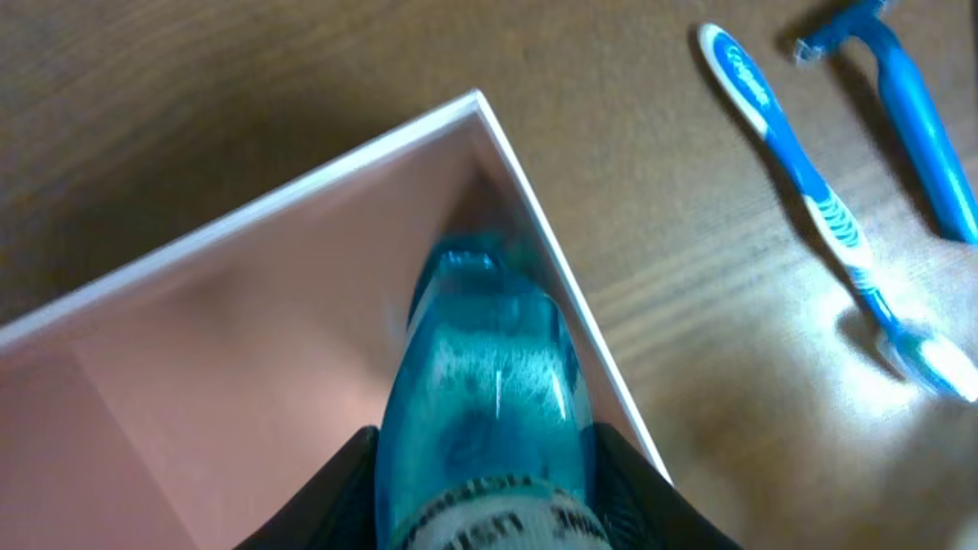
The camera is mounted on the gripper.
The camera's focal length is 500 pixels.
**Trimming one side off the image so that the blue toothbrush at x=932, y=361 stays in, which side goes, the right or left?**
left

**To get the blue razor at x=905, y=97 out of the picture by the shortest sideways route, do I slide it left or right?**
right

